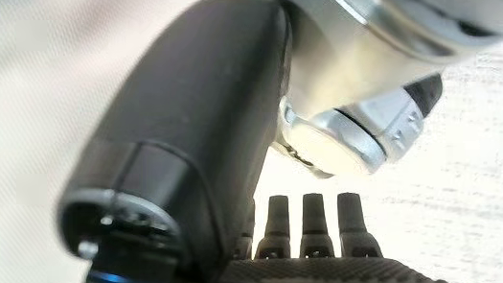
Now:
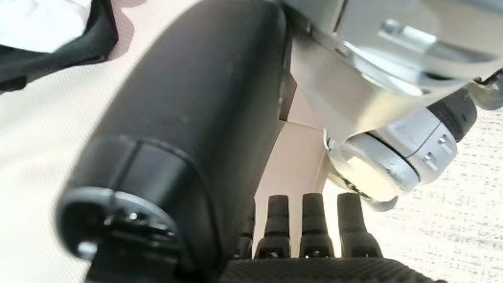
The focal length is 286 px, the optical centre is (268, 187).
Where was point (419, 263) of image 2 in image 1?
hidden
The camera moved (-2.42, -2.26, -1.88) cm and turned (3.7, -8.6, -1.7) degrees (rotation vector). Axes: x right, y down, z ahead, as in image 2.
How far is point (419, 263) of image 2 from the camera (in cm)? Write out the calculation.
Same point in image 1: hidden, so can't triangulate
Depth ~ 48.9 cm
